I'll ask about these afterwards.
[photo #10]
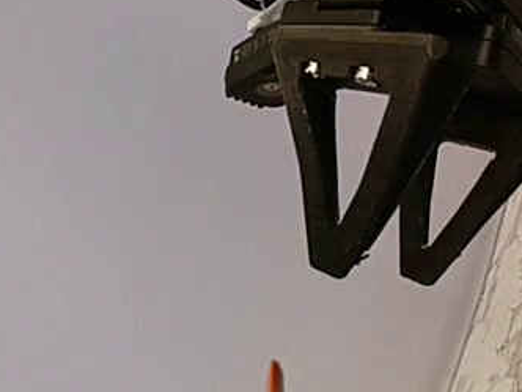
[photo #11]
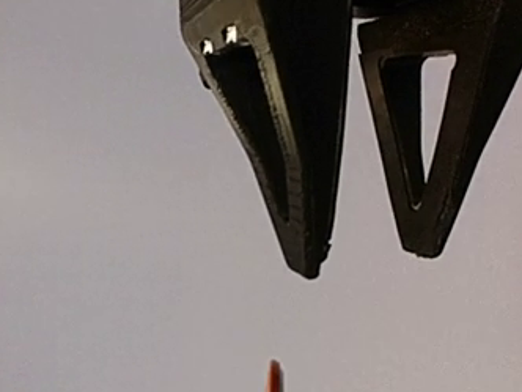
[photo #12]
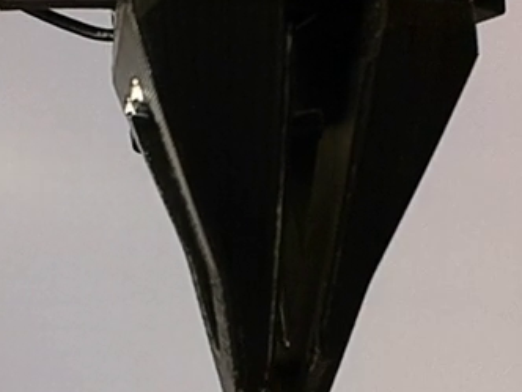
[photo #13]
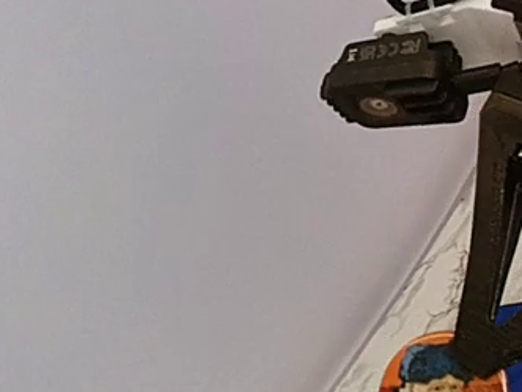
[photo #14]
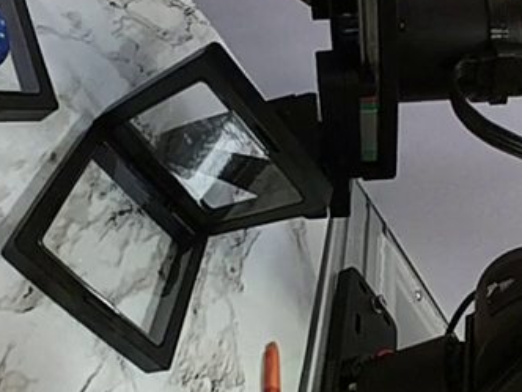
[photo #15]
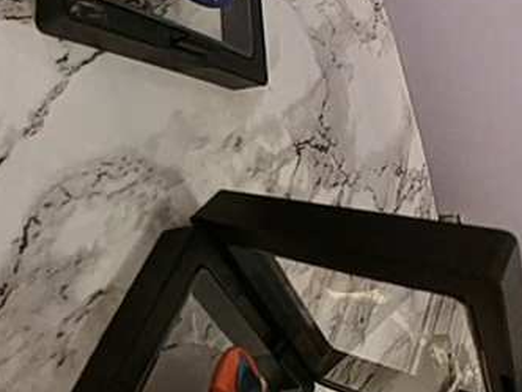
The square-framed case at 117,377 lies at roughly 9cm from the camera.
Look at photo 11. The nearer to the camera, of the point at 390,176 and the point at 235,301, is the point at 390,176.
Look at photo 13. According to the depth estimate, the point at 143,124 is 59cm from the camera.
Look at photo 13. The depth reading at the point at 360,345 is 67cm.
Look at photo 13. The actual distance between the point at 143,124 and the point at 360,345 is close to 39cm.
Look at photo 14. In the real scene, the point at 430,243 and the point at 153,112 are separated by 35cm, point to point.
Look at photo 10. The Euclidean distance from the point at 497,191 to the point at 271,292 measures 47cm.
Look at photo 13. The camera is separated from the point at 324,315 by 67cm.
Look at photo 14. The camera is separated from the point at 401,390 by 24cm.
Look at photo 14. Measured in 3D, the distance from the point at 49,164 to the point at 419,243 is 37cm.
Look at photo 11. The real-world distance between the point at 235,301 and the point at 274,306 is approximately 5cm.
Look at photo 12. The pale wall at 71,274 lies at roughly 65cm from the camera.
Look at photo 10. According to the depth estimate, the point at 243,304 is 63cm from the camera.
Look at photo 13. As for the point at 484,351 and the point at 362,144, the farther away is the point at 362,144.
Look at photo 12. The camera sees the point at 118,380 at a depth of 63cm.
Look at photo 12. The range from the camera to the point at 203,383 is 61cm.
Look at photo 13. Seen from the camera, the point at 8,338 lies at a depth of 53cm.
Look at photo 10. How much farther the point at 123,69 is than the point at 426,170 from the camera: 45cm.
